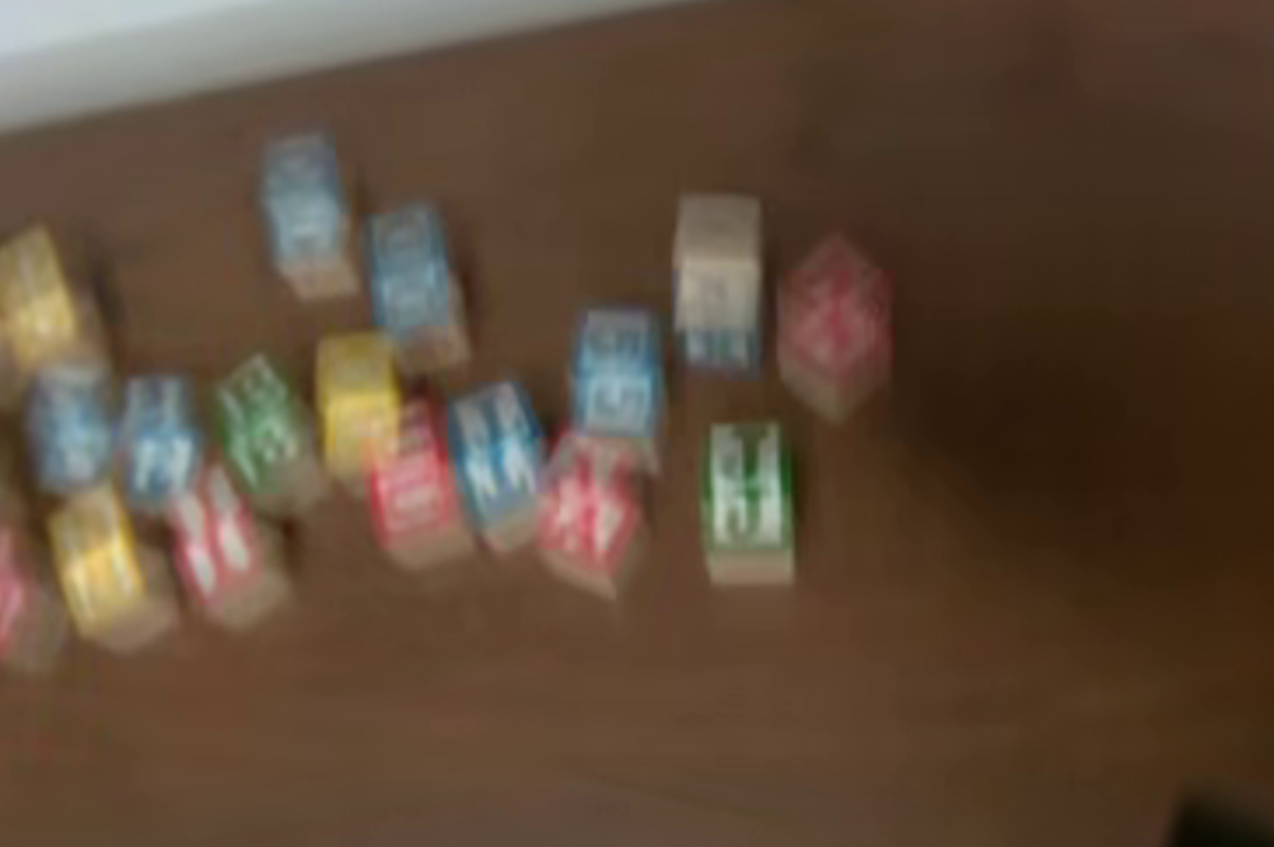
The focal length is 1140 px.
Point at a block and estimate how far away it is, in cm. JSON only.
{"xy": [750, 470], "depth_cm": 40.0}
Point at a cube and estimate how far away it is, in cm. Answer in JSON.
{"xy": [834, 302], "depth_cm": 41.3}
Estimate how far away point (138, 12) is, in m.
0.528
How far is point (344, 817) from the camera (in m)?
0.414
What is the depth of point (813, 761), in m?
0.385
